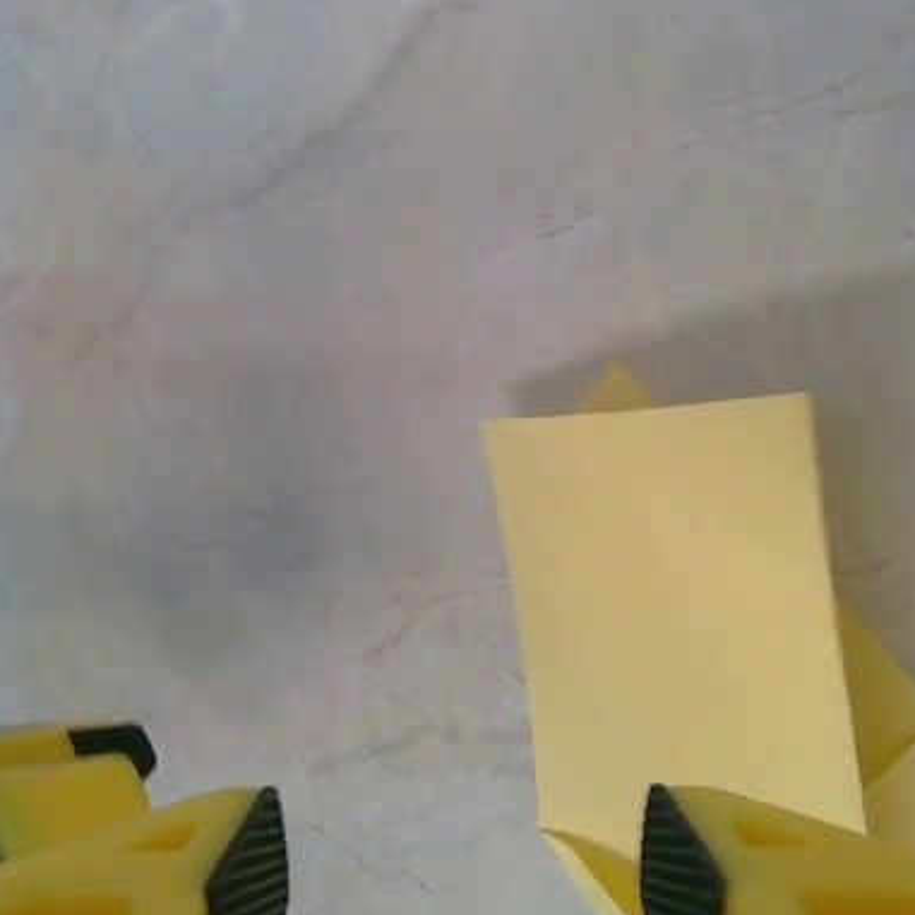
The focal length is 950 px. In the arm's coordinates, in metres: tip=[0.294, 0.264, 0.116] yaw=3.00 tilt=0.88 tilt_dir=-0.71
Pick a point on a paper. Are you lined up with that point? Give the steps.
Paper: pixel (685, 637)
Going straight down, the gripper lands at: (897, 657)
Offset right in the picture ≈ -0.043 m
Offset up in the picture ≈ -0.002 m
Picture right, in the arm's axes = (cos(yaw), sin(yaw)) = (cos(3.00), sin(3.00)) = (-0.990, 0.141)
Picture up, in the arm's axes = (-sin(yaw), cos(yaw)) = (-0.141, -0.990)
Move = offset right × picture right + offset up × picture up = -0.043 × (-0.990, 0.141) + (-0.002) × (-0.141, -0.990) = (0.043, -0.004) m
New position = tip + move = (0.294, 0.264) + (0.043, -0.004) = (0.337, 0.260) m
Distance to move = √(0.043² + (-0.004)²) = 0.043 m
Lined up (within 0.02 m)? 0.043 ≥ 0.02, so no
